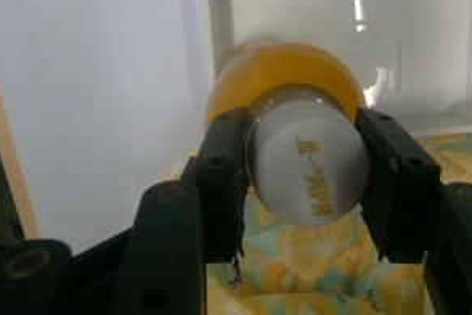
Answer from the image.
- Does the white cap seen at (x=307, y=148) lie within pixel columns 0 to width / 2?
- No
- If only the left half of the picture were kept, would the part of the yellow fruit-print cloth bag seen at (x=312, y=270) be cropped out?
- Yes
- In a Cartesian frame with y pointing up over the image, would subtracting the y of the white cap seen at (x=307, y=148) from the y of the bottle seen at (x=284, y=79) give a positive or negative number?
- Positive
